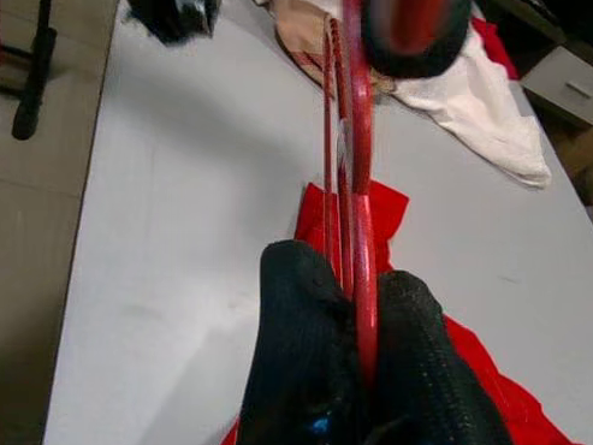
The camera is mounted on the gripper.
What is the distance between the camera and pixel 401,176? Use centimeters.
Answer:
51.4 cm
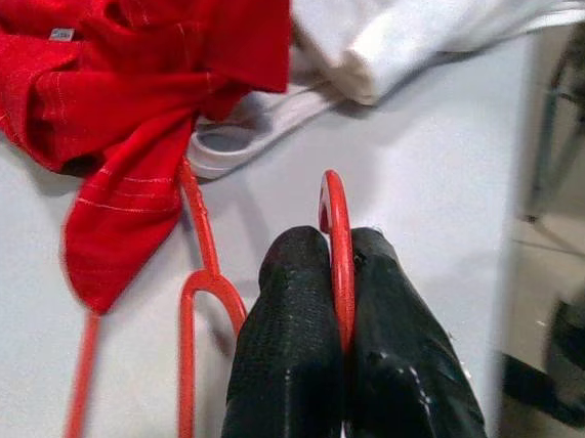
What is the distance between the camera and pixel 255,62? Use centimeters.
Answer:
17.2 cm
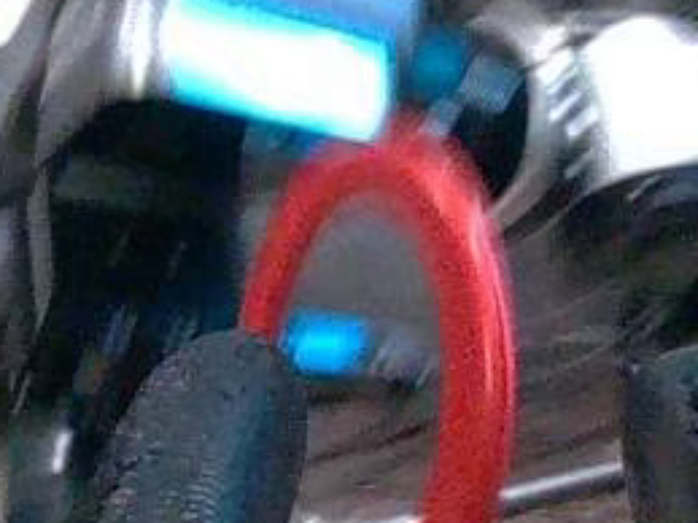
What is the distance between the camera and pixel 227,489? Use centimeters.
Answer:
6.9 cm
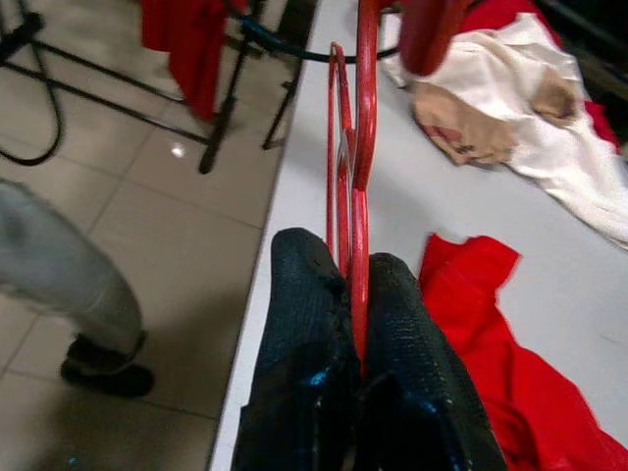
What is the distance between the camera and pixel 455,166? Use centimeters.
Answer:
51.8 cm
